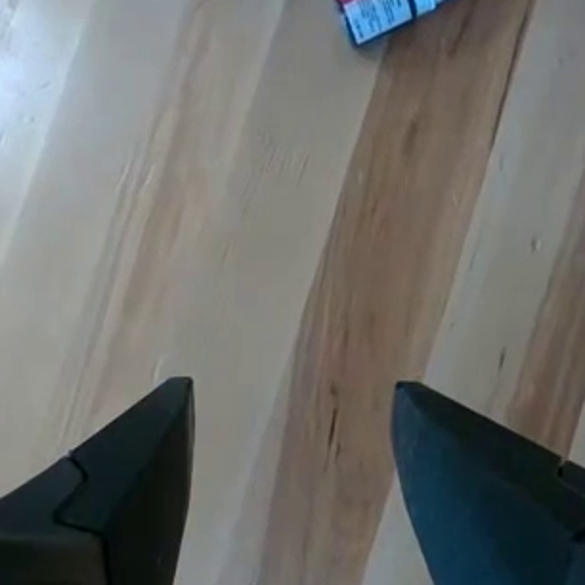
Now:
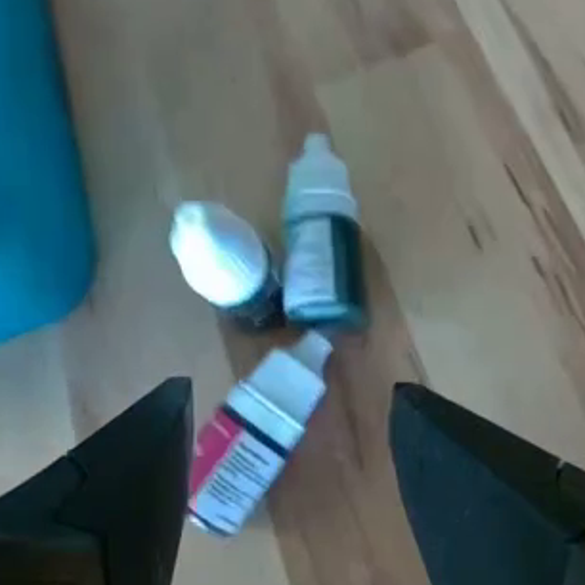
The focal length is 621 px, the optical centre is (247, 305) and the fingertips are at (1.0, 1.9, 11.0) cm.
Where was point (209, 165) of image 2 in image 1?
out of view
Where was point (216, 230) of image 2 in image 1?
out of view
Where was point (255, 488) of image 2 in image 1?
[384, 20]
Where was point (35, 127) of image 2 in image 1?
out of view
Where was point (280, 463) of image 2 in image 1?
[408, 17]
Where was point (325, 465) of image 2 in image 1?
[432, 42]
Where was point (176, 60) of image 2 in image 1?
out of view
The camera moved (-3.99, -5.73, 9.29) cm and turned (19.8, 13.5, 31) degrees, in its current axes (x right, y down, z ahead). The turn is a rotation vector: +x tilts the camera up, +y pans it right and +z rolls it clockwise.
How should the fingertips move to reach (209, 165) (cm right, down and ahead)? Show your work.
In image 1: out of view, so can't triangulate
Estimated depth ≈ 17.2 cm
Right of the camera = (x − centre x) × depth / focal length = (209 − 247) × 17.2 / 621 = -1.1 cm
Down from the camera = (y − centre y) × depth / focal length = (165 − 305) × 17.2 / 621 = -3.9 cm
Offset = (right, down, depth) − fingertips = (-1.1, -3.9, 17.2) − (1.0, 1.9, 11.0) = (-2.1, -5.8, 6.2) cm
Between the fingers? no
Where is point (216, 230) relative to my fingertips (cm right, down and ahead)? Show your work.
In image 1: out of view, so can't triangulate
Estimated depth ≈ 12.6 cm
Right of the camera = (x − centre x) × depth / focal length = (216 − 247) × 12.6 / 621 = -0.6 cm
Down from the camera = (y − centre y) × depth / focal length = (230 − 305) × 12.6 / 621 = -1.5 cm
Offset = (right, down, depth) − fingertips = (-0.6, -1.5, 12.6) − (1.0, 1.9, 11.0) = (-1.6, -3.4, 1.6) cm
Between the fingers? no
